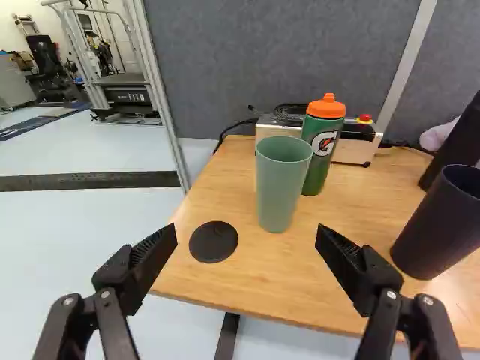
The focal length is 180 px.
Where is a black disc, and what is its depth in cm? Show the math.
Location: (214, 241)
Opposite edges: (189, 242), (237, 242)
Apparent size = 237 − 189 = 48 px
True size ≈ 9.1 cm
Depth = focal length × true size / apparent size = 180 × 9.1 / 48 = 34.1 cm
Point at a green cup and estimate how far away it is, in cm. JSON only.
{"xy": [286, 168], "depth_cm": 24.7}
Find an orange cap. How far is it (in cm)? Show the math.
Location: (325, 108)
Opposite edges: (308, 105), (344, 105)
Apparent size = 344 − 308 = 36 px
True size ≈ 6.2 cm
Depth = focal length × true size / apparent size = 180 × 6.2 / 36 = 31.0 cm
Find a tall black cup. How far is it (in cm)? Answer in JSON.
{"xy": [440, 234], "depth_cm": 21.9}
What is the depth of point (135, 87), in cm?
251.1
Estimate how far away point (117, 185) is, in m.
1.607
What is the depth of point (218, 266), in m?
0.301
